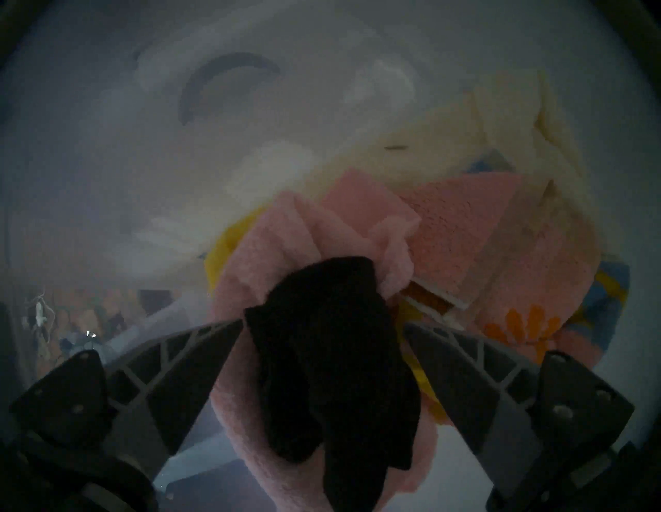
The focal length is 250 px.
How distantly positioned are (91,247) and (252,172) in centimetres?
21.0

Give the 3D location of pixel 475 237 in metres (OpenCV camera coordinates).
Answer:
(0.099, -0.010, 0.160)

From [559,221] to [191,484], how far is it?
40.0cm

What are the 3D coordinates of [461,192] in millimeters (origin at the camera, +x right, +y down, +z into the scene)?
(92, -41, 165)

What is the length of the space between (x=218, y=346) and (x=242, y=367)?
4.1 centimetres

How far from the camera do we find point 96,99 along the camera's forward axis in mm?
294

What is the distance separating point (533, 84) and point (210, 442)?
1.429 ft

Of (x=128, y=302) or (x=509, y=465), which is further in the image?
(x=128, y=302)

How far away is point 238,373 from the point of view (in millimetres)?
125

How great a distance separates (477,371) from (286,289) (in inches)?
3.23

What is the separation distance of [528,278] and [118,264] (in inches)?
14.81

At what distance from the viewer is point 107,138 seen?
0.910ft

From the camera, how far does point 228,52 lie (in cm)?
29.4

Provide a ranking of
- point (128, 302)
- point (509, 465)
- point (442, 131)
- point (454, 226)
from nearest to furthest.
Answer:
point (509, 465)
point (454, 226)
point (442, 131)
point (128, 302)

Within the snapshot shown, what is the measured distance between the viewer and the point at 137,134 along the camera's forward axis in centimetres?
27.5

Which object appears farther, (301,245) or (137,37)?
(137,37)

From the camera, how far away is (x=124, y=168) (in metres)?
0.267

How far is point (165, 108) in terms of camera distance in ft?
0.918

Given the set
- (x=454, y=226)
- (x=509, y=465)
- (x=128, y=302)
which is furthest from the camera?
(x=128, y=302)

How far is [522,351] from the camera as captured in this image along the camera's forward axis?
0.512 ft

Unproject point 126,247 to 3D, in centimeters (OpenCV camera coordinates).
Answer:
(-21.7, -0.5, 24.7)

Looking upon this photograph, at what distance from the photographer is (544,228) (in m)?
0.155

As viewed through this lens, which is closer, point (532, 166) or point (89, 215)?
point (532, 166)
